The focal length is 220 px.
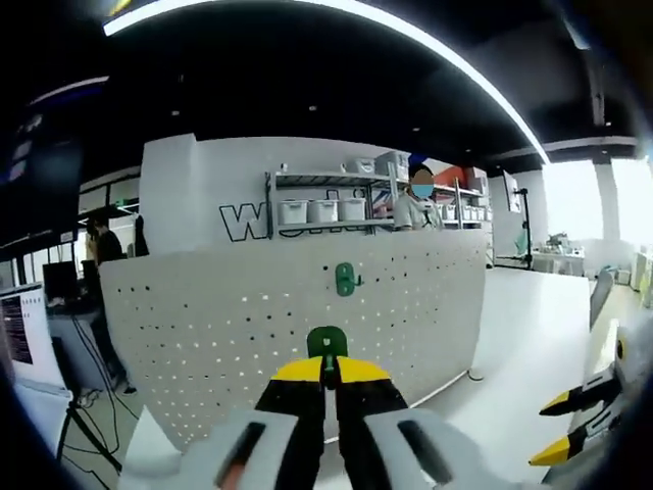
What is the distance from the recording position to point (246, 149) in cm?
250.1

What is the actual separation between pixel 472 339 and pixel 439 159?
14.235ft

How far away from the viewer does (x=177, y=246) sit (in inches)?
82.70

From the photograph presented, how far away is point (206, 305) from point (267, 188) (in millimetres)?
2633

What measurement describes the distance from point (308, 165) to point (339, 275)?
9.389 feet

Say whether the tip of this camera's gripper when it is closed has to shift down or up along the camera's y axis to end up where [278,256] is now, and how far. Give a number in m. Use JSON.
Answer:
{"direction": "up", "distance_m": 0.049}

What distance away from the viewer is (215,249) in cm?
22.5

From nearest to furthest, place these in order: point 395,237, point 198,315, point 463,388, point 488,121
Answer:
1. point 198,315
2. point 395,237
3. point 463,388
4. point 488,121

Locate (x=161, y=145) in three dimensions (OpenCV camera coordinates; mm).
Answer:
(-2143, -1416, 1889)

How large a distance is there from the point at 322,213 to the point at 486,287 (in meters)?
1.821

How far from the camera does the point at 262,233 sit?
8.766ft

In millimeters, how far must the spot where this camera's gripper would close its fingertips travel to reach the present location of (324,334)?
4

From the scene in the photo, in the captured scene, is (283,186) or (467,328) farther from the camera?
(283,186)

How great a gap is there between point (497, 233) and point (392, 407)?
5583mm

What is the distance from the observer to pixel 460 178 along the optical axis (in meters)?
3.807

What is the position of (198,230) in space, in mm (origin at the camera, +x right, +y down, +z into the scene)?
(-1605, -311, 2325)

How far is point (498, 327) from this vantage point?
59.5 cm

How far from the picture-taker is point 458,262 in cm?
36.5

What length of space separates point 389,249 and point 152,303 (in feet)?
1.086

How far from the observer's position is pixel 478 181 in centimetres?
362.4

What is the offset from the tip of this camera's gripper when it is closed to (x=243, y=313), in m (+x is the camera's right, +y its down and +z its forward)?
(-0.099, 0.020, 0.115)

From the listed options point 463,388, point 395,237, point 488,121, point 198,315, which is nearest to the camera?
point 198,315

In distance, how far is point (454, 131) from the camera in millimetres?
2709

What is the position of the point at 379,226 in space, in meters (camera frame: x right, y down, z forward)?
(0.788, -0.448, 3.241)

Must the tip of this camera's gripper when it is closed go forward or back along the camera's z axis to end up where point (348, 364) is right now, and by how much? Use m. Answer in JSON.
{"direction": "back", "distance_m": 0.032}

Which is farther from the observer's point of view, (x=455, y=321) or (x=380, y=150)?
(x=380, y=150)
